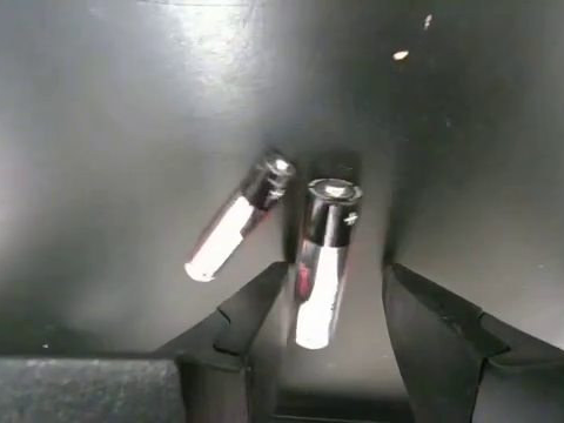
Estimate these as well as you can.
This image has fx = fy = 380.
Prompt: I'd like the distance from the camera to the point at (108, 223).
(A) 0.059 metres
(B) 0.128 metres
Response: B

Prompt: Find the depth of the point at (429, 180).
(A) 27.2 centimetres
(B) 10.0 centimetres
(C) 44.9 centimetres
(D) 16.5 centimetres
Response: B

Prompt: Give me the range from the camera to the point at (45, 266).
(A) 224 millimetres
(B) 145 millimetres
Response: B

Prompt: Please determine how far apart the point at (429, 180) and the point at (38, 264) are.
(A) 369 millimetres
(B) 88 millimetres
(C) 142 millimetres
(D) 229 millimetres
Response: C

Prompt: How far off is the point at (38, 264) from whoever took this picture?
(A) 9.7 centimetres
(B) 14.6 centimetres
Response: B

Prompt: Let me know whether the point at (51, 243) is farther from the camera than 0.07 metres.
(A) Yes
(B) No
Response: A

